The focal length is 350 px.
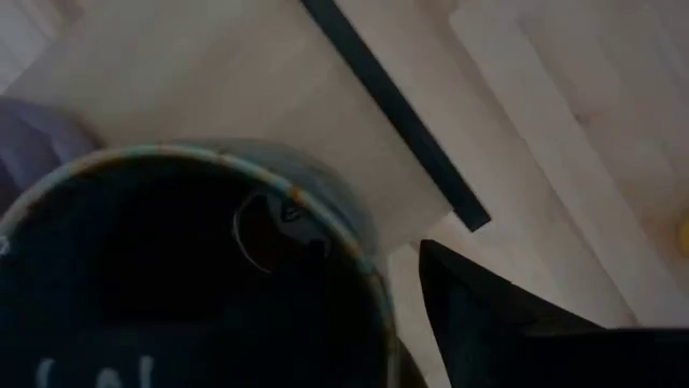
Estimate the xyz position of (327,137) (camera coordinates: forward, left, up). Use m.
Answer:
(0.177, 0.010, 0.030)

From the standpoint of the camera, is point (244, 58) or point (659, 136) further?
point (659, 136)

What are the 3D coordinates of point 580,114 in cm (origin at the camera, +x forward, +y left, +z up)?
(30.4, -20.5, 7.2)

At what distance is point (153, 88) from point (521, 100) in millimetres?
284

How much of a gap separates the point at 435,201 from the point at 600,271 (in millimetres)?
255

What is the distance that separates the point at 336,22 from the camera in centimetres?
13.3

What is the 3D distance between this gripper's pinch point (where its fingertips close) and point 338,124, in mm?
87

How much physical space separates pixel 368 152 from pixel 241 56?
3.12 inches

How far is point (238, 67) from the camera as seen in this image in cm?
17.4

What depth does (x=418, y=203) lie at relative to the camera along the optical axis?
18.0 cm

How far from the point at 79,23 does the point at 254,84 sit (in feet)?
0.310

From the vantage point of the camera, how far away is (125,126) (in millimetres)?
183

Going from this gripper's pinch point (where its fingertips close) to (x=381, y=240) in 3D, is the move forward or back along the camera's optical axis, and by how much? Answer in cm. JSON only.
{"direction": "forward", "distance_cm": 7.5}

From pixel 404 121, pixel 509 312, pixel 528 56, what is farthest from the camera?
pixel 528 56

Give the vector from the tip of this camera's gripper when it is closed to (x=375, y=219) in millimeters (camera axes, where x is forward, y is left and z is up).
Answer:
(73, -5, 8)

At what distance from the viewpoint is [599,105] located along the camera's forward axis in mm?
301

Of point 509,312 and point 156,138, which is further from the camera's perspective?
point 156,138

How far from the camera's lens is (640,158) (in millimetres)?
308

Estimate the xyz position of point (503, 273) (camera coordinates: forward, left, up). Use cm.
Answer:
(33.2, -14.9, -7.3)

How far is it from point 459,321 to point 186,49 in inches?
6.92

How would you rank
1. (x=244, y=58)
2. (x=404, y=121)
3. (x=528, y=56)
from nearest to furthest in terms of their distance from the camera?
(x=404, y=121), (x=244, y=58), (x=528, y=56)

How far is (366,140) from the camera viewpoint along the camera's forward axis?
0.176 m

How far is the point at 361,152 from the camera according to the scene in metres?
0.177

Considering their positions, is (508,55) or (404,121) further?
(508,55)

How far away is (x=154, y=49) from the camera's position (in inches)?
6.89

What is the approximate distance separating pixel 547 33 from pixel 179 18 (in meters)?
0.286

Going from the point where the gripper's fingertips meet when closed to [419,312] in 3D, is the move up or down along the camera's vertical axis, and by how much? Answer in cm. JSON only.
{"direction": "down", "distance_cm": 9.4}
